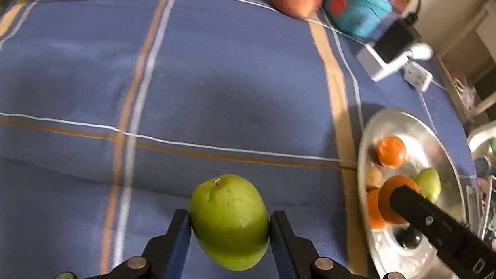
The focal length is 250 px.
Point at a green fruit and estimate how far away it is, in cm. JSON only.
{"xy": [228, 210], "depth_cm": 10.8}
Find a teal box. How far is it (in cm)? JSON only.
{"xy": [356, 5], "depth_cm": 29.3}
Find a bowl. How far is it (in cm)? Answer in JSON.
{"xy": [419, 265], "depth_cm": 21.0}
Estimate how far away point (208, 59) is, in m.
0.24
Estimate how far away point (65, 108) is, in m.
0.18
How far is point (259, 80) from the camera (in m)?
0.24
